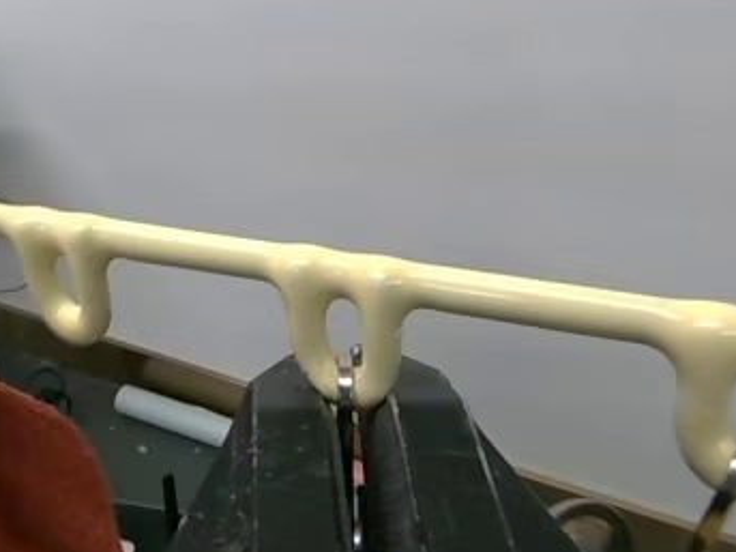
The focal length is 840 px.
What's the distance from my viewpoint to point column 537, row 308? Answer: 8.2 cm
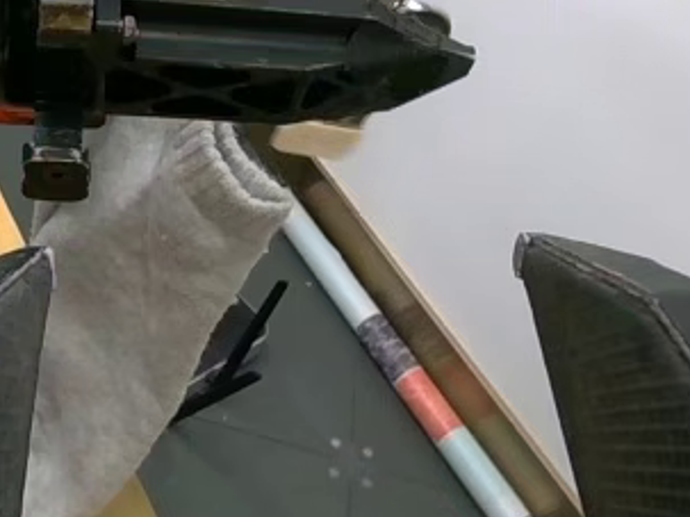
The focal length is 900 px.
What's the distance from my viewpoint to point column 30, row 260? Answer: 9.7 cm
